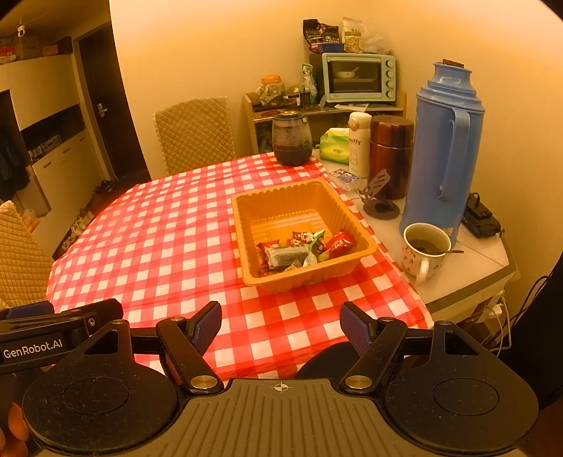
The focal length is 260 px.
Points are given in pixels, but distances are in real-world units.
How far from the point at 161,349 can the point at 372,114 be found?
5.213 feet

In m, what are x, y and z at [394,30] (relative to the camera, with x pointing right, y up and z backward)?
(0.647, 1.201, -1.012)

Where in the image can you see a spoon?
(455,251)

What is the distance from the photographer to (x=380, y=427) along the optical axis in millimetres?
41

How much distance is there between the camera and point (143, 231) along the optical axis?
2.079ft

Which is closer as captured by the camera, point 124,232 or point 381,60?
point 124,232

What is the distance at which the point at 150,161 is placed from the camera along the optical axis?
1.58 m

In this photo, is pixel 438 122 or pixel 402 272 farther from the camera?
pixel 402 272

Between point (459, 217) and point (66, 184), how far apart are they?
121.49 inches

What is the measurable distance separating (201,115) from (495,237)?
1433mm

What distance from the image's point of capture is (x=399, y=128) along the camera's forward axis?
51.7cm

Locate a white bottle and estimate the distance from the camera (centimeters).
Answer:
[359,144], 66.0 centimeters

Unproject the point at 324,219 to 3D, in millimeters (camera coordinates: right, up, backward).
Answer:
(97, 52, -575)

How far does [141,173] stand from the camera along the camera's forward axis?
301.7 centimetres

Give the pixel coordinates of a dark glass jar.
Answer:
[292,141]

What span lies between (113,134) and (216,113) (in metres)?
2.37

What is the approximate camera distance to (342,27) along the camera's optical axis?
1227 mm

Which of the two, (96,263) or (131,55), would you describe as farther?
(131,55)

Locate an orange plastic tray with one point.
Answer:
(246, 207)

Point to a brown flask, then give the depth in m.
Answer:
(390, 155), 0.560 m

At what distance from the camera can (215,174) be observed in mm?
848

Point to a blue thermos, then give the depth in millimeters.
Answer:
(443, 148), 338 millimeters

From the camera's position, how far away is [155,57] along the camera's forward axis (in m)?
1.18
